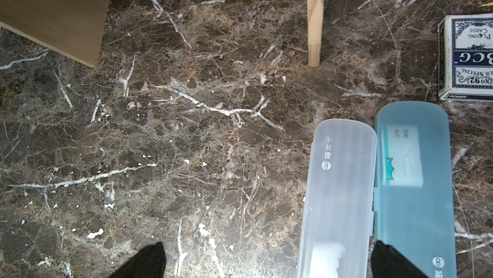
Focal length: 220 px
Suppose a robot must pull the blue case at <416, 182>, not push it, so it lines up with the image centre. Which side of the blue case at <416, 182> should the gripper hold, right or left?
Answer:
left
If this photo were printed on thin paper, held up to a light and viewed from the back, on which side would the blue case at <416, 182> be: left or right?
Answer:
left
